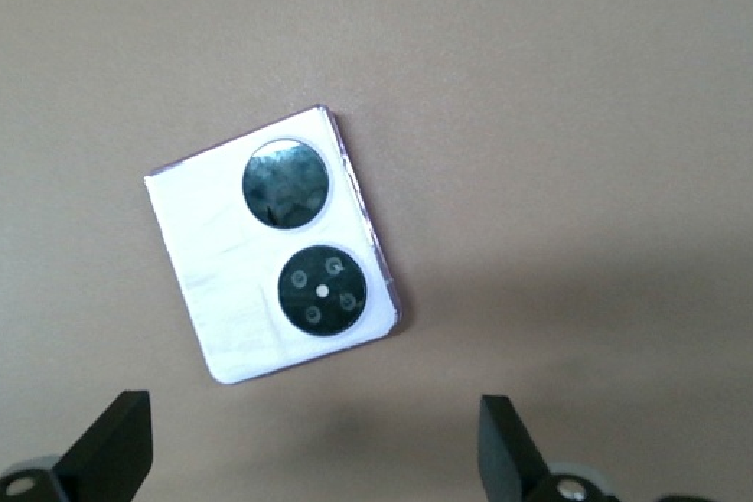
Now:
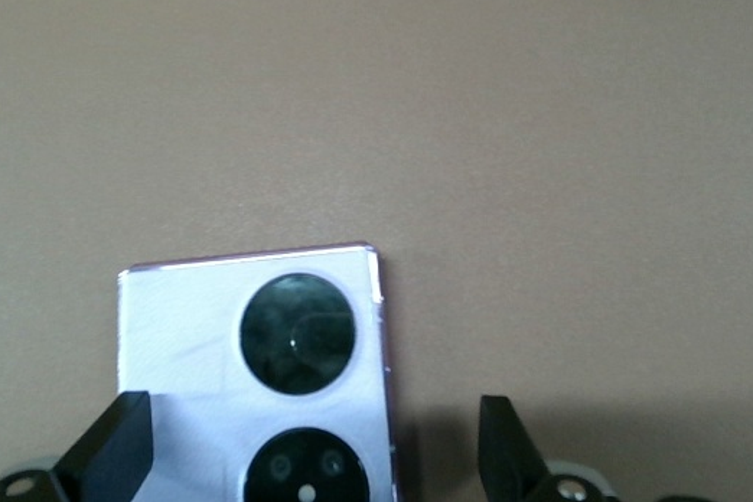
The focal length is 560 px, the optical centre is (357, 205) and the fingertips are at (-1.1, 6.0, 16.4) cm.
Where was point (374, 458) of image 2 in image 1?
[363, 254]
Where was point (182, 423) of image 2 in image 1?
[222, 270]
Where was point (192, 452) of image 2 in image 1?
[236, 286]
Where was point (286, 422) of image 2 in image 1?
[295, 248]
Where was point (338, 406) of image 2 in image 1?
[328, 226]
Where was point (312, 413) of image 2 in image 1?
[311, 236]
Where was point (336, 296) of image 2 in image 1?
[307, 150]
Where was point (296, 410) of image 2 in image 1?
[299, 237]
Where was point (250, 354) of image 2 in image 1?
[255, 209]
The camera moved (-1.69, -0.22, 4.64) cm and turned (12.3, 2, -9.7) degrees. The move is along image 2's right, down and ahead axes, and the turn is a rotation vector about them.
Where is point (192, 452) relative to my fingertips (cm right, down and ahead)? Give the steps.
Match in image 1: (236, 286)
Lens distortion: small
With the camera's turn undone = (236, 286) rotated by (-12.3, -2, 9.7) degrees = (185, 390)
Disparity in y = 390 - 452 = -62 px
Pixels from centre = 390 - 205 = 185 px
Depth = (focal length × move down - pixels from centre × move ahead) / disparity = (560 × (-0.22) - 185 × 4.64) / (-62) = (-123.2 - 858.4) / (-62) = -981.6 / (-62) = 15.8 cm
Right of the camera = (x - centre x) × depth / focal length = (192 - 357) × 15.8 / 560 = -4.7 cm
Down from the camera = (y - centre y) × depth / focal length = (452 - 205) × 15.8 / 560 = 7.0 cm
From the fingertips = (right, down, depth) - fingertips = (-4.7, 7.0, 15.8) - (-1.1, 6.0, 16.4) = (-3.6, 1.0, -0.6) cm
Between the fingers? maybe
